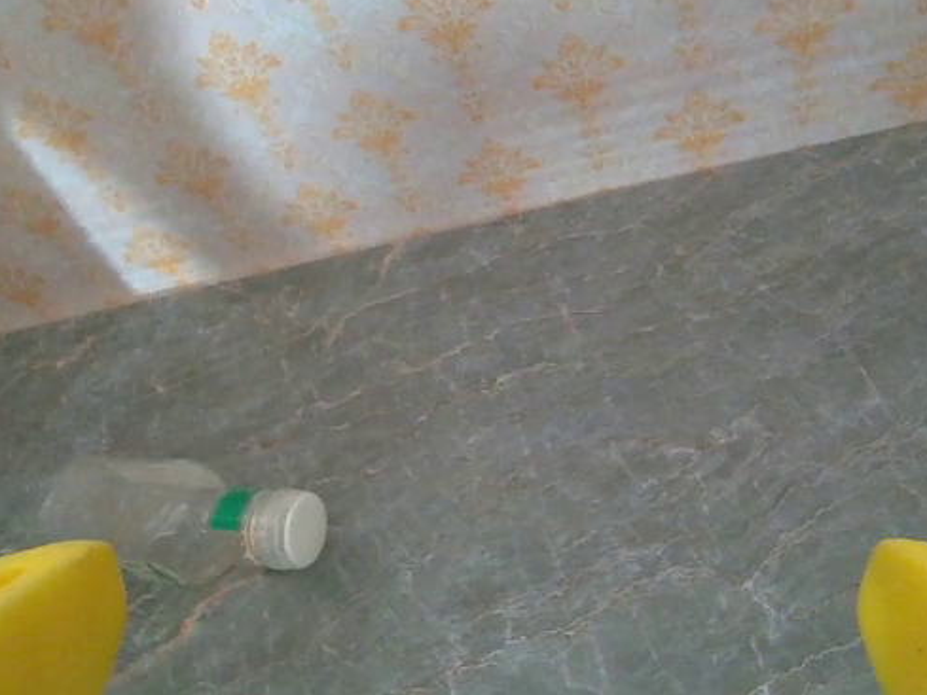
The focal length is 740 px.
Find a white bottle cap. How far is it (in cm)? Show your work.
Location: (285, 521)
Opposite edges: (245, 529), (325, 529)
Span in pixels = 325 - 245 = 80 px
Physical span ~ 4.1 cm
Distance = focal length * physical span / span in pixels = 740 * 4.1 / 80 = 37.9 cm
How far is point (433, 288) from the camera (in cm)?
52.7
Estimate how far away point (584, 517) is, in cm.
38.0
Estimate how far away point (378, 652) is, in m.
0.36
